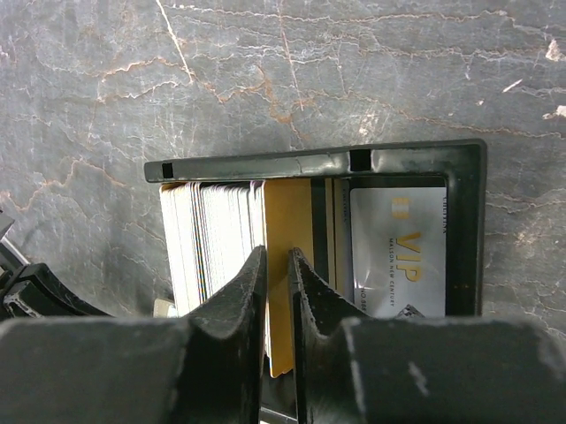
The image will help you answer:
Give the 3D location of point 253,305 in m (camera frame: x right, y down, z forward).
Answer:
(-0.007, 0.023, 0.088)

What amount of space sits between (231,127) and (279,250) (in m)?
0.114

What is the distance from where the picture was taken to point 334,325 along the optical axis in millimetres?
72

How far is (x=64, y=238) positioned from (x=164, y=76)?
22.9 cm

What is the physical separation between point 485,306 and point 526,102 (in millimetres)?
98

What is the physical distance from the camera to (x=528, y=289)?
16.1 cm

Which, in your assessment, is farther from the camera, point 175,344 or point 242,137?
point 242,137

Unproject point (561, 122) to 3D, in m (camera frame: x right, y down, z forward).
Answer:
(0.118, -0.038, 0.144)

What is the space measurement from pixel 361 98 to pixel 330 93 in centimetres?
1.8

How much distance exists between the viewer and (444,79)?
0.534 feet

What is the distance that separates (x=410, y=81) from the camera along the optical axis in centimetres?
17.0

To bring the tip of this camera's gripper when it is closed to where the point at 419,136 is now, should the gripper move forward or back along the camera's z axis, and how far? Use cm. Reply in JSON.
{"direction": "forward", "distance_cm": 2.4}

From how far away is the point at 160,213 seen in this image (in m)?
0.284

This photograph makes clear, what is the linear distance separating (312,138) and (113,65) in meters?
0.189

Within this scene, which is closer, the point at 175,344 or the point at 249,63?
the point at 175,344

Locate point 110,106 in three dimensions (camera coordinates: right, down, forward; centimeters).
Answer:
(-14.4, -9.0, 29.0)

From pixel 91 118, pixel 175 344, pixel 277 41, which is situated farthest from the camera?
pixel 91 118

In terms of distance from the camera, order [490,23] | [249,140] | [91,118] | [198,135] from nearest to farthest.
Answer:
1. [490,23]
2. [249,140]
3. [198,135]
4. [91,118]

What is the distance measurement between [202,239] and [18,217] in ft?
1.211

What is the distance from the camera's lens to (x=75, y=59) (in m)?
0.303

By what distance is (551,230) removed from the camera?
6.01 inches

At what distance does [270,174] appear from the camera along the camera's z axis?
14.5 cm

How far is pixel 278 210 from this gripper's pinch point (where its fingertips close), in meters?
0.019

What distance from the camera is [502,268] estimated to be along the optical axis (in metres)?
0.165

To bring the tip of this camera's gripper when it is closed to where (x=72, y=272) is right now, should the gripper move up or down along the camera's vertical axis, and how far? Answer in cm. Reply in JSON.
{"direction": "down", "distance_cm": 4.7}

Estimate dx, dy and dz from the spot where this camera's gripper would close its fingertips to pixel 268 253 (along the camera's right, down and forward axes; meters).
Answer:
(-0.003, -0.001, -0.003)

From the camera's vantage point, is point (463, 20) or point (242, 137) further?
point (242, 137)
